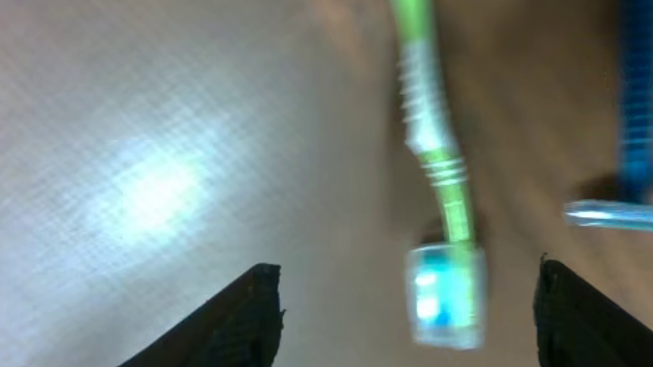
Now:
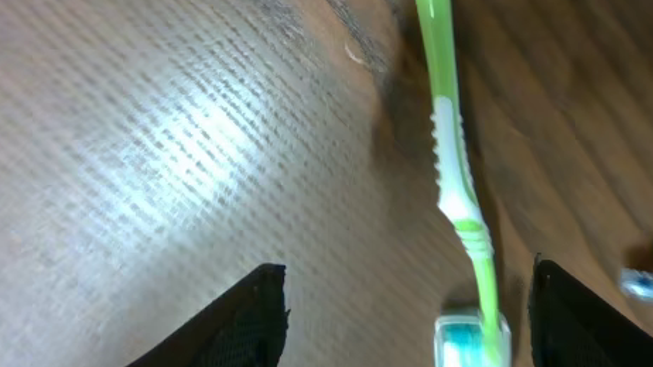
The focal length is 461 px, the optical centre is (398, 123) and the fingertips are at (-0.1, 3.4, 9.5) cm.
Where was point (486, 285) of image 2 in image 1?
[459, 209]
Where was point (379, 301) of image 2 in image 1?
[364, 232]
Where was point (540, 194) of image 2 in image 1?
[501, 133]
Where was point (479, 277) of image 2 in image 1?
[452, 202]
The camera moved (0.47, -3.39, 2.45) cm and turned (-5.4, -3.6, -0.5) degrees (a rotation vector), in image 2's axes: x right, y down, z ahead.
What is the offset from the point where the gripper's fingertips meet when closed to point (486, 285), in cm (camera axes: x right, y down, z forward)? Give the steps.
Match in image 1: (459, 209)
Lens distortion: small
Corrected for the turn = (459, 209) rotated by (5.4, 3.6, 0.5) degrees = (487, 166)
Disparity in y = 166 - 285 = -119 px
Pixels from centre = 166 - 123 = 43 px
Depth = (focal length · move down - pixels from centre · move ahead) / disparity = (461 · (-3.39) - 43 · 2.45) / (-119) = (-1562.79 - 105.35) / (-119) = -1668.14 / (-119) = 14.0 cm
Right of the camera = (x - centre x) · depth / focal length = (486 - 398) · 14.0 / 461 = 2.7 cm
Down from the camera = (y - centre y) · depth / focal length = (285 - 123) · 14.0 / 461 = 4.9 cm
Offset = (right, down, depth) - fingertips = (2.7, 4.9, 14.0) - (-0.1, 3.4, 9.5) = (2.8, 1.5, 4.5) cm
Between the fingers? no
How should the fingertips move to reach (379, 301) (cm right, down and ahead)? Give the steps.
Match in image 1: (364, 232)
Lens distortion: small
Corrected for the turn = (364, 232) rotated by (5.4, 3.6, 0.5) degrees = (393, 187)
Disparity in y = 187 - 301 = -114 px
Pixels from centre = 187 - 123 = 64 px
Depth = (focal length · move down - pixels from centre · move ahead) / disparity = (461 · (-3.39) - 64 · 2.45) / (-114) = (-1562.79 - 156.8) / (-114) = -1719.59 / (-114) = 15.1 cm
Right of the camera = (x - centre x) · depth / focal length = (379 - 398) · 15.1 / 461 = -0.6 cm
Down from the camera = (y - centre y) · depth / focal length = (301 - 123) · 15.1 / 461 = 5.8 cm
Offset = (right, down, depth) - fingertips = (-0.6, 5.8, 15.1) - (-0.1, 3.4, 9.5) = (-0.5, 2.4, 5.6) cm
Between the fingers? no
